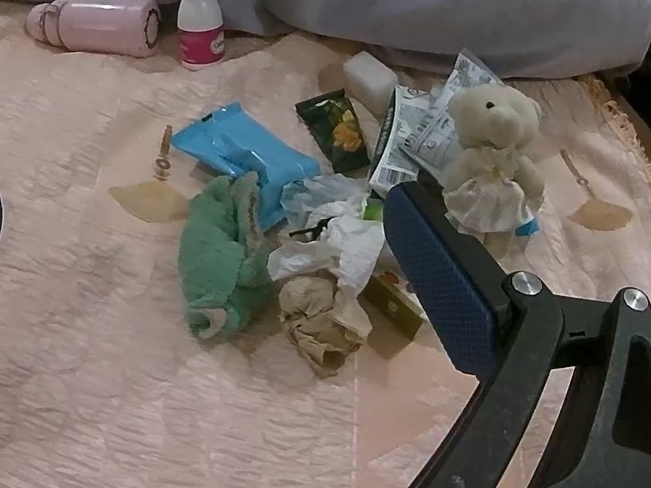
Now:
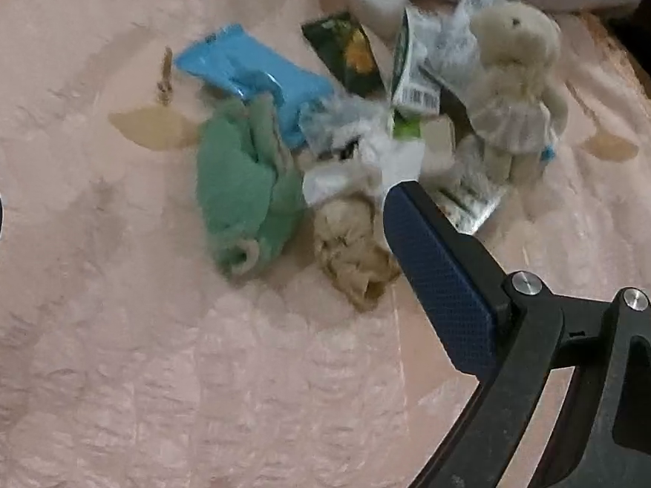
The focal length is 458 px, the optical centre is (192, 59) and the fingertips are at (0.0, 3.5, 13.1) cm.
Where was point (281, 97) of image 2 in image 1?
[266, 177]
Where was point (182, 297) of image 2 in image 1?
[158, 355]
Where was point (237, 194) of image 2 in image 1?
[213, 267]
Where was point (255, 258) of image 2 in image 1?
[220, 325]
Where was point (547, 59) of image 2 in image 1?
[520, 140]
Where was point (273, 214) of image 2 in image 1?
[240, 287]
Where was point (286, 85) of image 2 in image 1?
[272, 165]
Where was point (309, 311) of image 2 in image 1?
[273, 374]
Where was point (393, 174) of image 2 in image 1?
[355, 254]
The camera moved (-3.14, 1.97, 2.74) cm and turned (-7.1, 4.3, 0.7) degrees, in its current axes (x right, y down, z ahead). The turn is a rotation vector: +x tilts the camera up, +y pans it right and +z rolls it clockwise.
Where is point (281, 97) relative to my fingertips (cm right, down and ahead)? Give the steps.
In image 1: (266, 177)
Lens distortion: small
Corrected for the turn = (266, 177) rotated by (7.1, -4.3, -0.7) degrees = (231, 117)
Parallax in x = 231 - 281 = -50 px
Pixels from centre = 231 - 192 = 39 px
Depth = (focal length * move right - pixels from centre * move ahead) / parallax = (458 * (-3.14) - 39 * 2.74) / (-50) = (-1438.12 - 106.86) / (-50) = -1544.98 / (-50) = 30.9 cm
Right of the camera = (x - centre x) * depth / focal length = (281 - 192) * 30.9 / 458 = 6.0 cm
Down from the camera = (y - centre y) * depth / focal length = (97 - 59) * 30.9 / 458 = 2.6 cm
From the fingertips = (right, down, depth) - fingertips = (6.0, 2.6, 30.9) - (0.0, 3.5, 13.1) = (6.0, -0.9, 17.8) cm
Between the fingers? no
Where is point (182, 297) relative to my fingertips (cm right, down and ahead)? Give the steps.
In image 1: (158, 355)
Lens distortion: too large to triangulate
Depth by eye: about 22.2 cm
Right of the camera: about -0.5 cm
Down from the camera: about 12.8 cm
From the fingertips = (right, down, depth) - fingertips = (-0.5, 12.8, 22.2) - (0.0, 3.5, 13.1) = (-0.5, 9.3, 9.1) cm
Between the fingers? no
